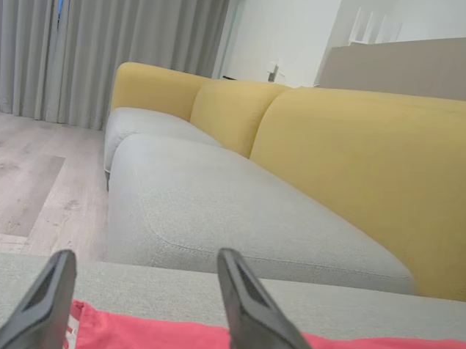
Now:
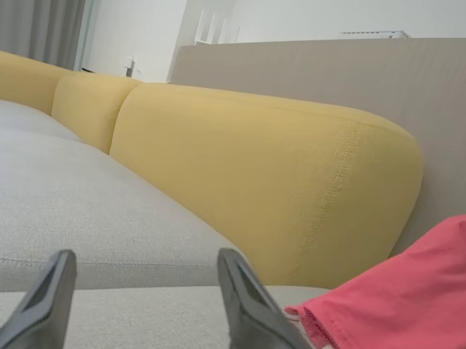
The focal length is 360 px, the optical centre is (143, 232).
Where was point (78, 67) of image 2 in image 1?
[217, 75]
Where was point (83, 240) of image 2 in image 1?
[244, 236]
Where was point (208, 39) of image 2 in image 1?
[364, 39]
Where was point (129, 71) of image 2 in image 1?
[272, 76]
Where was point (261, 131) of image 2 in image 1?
[432, 137]
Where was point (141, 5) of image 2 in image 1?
[288, 9]
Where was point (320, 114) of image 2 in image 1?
out of view
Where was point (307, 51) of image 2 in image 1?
out of view
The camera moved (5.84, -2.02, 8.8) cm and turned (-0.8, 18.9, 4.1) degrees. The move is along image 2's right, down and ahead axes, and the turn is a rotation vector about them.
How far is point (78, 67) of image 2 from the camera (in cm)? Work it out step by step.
Same point in image 1: (217, 75)
Lens distortion: small
With the camera's turn undone = (217, 75) rotated by (0.8, -18.9, -4.1) degrees = (86, 70)
Parallax in x = 86 - 78 = 8 px, too small to triangulate
Depth by eye: about 330.8 cm
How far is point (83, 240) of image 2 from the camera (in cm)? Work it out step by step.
Same point in image 1: (244, 236)
Lens distortion: small
With the camera's turn undone = (244, 236) rotated by (0.8, -18.9, -4.1) degrees = (123, 228)
Parallax in x = 123 - 83 = 40 px
Pixels from centre = 123 - 143 = -20 px
Depth = (focal length * move right - pixels from centre * move ahead) / parallax = (360 * 5.84 - (-20) * 8.8) / 40 = (2102.4 - (-176)) / 40 = 2278.4 / 40 = 57.0 cm
